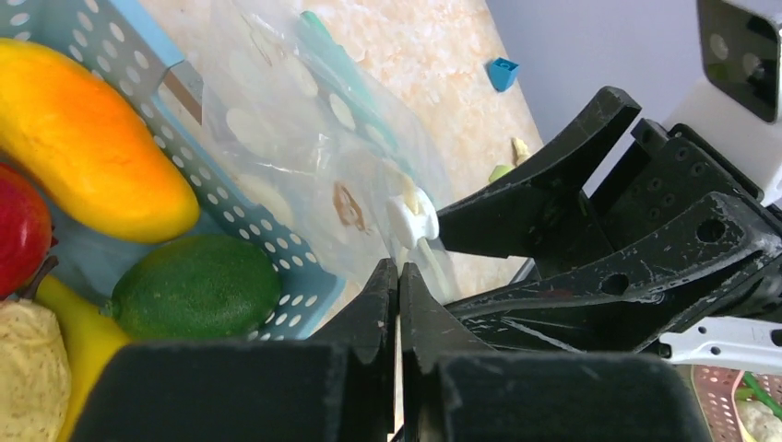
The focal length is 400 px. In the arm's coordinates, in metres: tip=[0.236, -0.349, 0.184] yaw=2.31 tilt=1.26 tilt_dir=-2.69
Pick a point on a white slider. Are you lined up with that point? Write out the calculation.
White slider: pixel (410, 218)
Spot straight below the gripper: (272, 293)
Gap right in the image: about -0.013 m, after correcting for the viewing angle (in raw pixels, the point is right of the landing spot)
Gap up in the image: about 0.014 m
Image right, in the arm's axes = (cos(yaw), sin(yaw)) = (cos(2.31), sin(2.31)) = (-0.674, 0.739)
Image up, in the arm's axes = (-sin(yaw), cos(yaw)) = (-0.739, -0.674)
Move = gap right * image right + gap up * image up = -0.013 * (-0.674, 0.739) + 0.014 * (-0.739, -0.674) = (-0.002, -0.019) m
Goal = tip + move = (0.236, -0.349) + (-0.002, -0.019) = (0.234, -0.368) m
Distance to move = sqrt((-0.002)^2 + (-0.019)^2) = 0.019 m
Lined up (within 0.02 m)? 0.019 < 0.02, so yes
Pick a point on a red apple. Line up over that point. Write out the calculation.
Red apple: pixel (18, 230)
Spot straight below the gripper: (272, 293)
Gap right in the image: about -0.110 m
Gap up in the image: about 0.017 m
Image right, in the arm's axes = (cos(yaw), sin(yaw)) = (cos(2.31), sin(2.31)) = (-0.674, 0.739)
Image up, in the arm's axes = (-sin(yaw), cos(yaw)) = (-0.739, -0.674)
Move = gap right * image right + gap up * image up = -0.110 * (-0.674, 0.739) + 0.017 * (-0.739, -0.674) = (0.062, -0.093) m
Goal = tip + move = (0.236, -0.349) + (0.062, -0.093) = (0.298, -0.442) m
Distance to move = sqrt(0.062^2 + (-0.093)^2) = 0.112 m
Already lined up (within 0.02 m)? 0.112 >= 0.02, so no
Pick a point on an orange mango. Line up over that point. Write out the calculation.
Orange mango: pixel (83, 157)
Spot straight below the gripper: (272, 293)
Gap right in the image: about -0.097 m
Gap up in the image: about 0.056 m
Image right, in the arm's axes = (cos(yaw), sin(yaw)) = (cos(2.31), sin(2.31)) = (-0.674, 0.739)
Image up, in the arm's axes = (-sin(yaw), cos(yaw)) = (-0.739, -0.674)
Move = gap right * image right + gap up * image up = -0.097 * (-0.674, 0.739) + 0.056 * (-0.739, -0.674) = (0.024, -0.109) m
Goal = tip + move = (0.236, -0.349) + (0.024, -0.109) = (0.260, -0.458) m
Distance to move = sqrt(0.024^2 + (-0.109)^2) = 0.112 m
Already lined up (within 0.02 m)? 0.112 >= 0.02, so no
